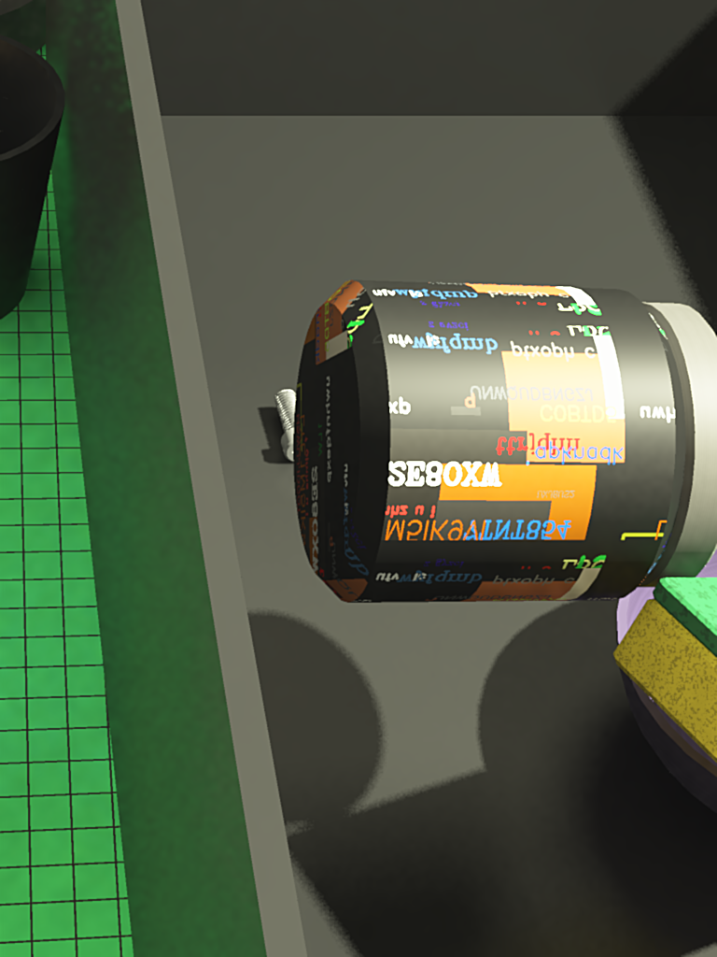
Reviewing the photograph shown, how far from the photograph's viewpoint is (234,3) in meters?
0.791

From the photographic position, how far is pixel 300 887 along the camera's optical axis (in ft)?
1.844

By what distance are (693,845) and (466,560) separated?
15.6 cm

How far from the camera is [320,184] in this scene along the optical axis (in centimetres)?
80.4

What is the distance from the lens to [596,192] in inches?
32.42

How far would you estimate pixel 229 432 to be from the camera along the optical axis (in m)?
0.693

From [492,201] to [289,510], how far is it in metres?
0.206

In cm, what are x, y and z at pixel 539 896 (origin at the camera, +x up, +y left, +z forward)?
(-12.3, -5.3, 57.0)

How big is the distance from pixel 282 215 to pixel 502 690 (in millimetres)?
251

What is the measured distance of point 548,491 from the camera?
18.95 inches

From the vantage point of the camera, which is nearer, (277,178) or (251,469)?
(251,469)

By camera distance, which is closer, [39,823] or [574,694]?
[39,823]

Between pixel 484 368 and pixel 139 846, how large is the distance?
15.6cm

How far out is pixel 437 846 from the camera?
57.8 cm

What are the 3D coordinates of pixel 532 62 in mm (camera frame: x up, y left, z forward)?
(180, -76, 838)

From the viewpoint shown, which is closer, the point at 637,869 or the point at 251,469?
the point at 637,869

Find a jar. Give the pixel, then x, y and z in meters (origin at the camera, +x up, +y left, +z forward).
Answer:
(504,443), at (0.009, -0.036, 0.476)

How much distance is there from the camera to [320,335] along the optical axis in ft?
1.683
